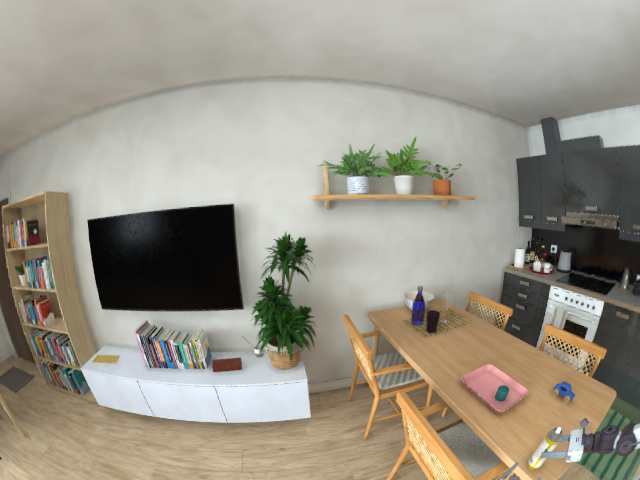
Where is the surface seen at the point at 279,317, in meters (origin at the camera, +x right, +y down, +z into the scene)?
(-0.245, 0.468, 1.420)

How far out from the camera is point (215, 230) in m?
1.486

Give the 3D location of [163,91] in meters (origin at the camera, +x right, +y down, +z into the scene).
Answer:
(-1.180, -1.120, 1.347)

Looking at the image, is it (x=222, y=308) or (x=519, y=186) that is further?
(x=519, y=186)

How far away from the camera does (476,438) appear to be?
73.0 centimetres

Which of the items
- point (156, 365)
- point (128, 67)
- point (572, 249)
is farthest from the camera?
point (572, 249)

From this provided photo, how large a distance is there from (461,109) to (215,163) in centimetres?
218.0

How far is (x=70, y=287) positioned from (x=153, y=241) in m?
1.007

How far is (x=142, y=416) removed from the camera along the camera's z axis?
49.75 inches

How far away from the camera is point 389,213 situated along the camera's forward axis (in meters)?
1.779

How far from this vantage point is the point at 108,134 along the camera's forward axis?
1.290 m

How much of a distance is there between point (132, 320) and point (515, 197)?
384.3 centimetres

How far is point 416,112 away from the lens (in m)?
1.731

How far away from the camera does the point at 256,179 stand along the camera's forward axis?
62.00 inches

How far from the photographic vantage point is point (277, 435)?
4.406 feet

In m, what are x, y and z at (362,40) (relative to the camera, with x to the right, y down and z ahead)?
(0.245, -1.152, 1.074)

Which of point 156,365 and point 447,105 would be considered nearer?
point 156,365

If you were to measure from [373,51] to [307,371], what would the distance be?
2.371m

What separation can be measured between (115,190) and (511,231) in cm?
368.4

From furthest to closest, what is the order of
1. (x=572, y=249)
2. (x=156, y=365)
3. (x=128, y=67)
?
(x=572, y=249) > (x=156, y=365) > (x=128, y=67)

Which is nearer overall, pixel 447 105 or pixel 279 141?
pixel 279 141

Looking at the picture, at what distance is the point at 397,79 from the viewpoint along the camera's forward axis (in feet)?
5.016

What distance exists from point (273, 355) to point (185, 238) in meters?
0.960
